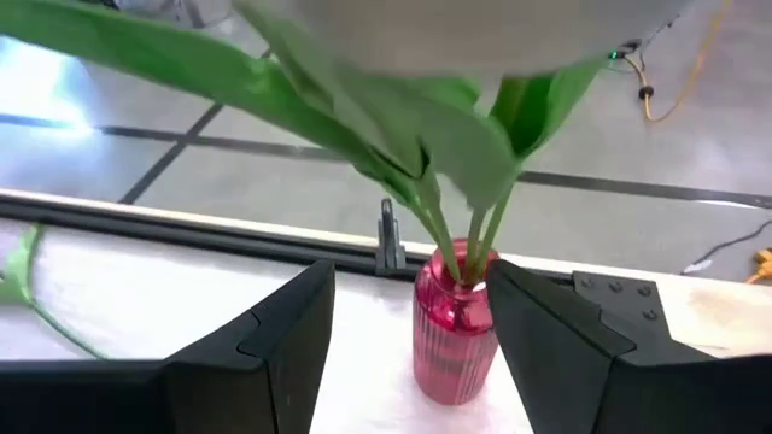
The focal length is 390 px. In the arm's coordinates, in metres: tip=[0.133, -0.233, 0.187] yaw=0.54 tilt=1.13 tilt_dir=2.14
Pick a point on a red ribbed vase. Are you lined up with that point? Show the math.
Red ribbed vase: at (455, 324)
Going straight down, the gripper lands: below the image
Offset right in the image ≈ 0.018 m
Offset up in the image ≈ 0.029 m
Image right, in the arm's axes = (cos(yaw), sin(yaw)) = (cos(0.54), sin(0.54)) = (0.858, 0.514)
Image up, in the arm's axes = (-sin(yaw), cos(yaw)) = (-0.514, 0.858)
Move = offset right · image right + offset up · image up = 0.018 · (0.858, 0.514) + 0.029 · (-0.514, 0.858) = (0.001, 0.034) m
Goal = tip + move = (0.133, -0.233) + (0.001, 0.034) = (0.134, -0.199) m
Length of the move = √(0.001² + 0.034²) = 0.034 m
Lined up (within 0.02 m)? 0.034 ≥ 0.02, so no
